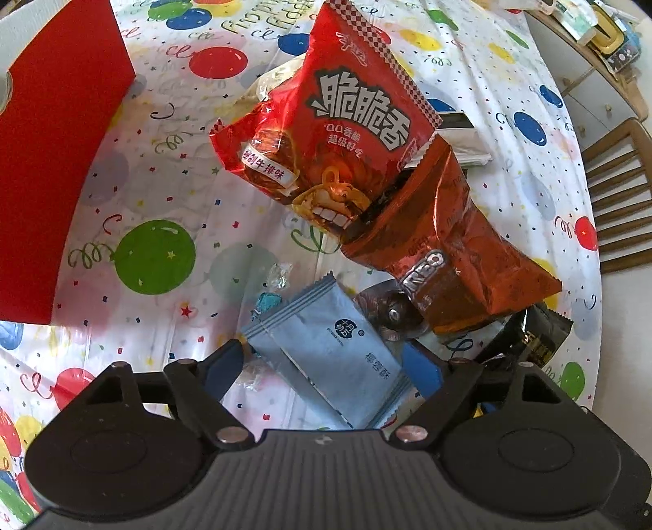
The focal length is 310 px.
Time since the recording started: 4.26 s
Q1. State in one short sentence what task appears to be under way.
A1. The gripper seems to be picking up or sorting packets on a table.

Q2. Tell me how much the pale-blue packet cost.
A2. Can't tell its price from the photo.

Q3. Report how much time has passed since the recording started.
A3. 4.26 s

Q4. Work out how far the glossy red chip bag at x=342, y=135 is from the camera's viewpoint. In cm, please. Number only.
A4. 13.0

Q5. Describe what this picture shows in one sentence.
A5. A black gripper reaches toward a pile of snack bags and packets on a tablecloth printed with colorful balloons, with a red object at the left and a wooden chair at the right.

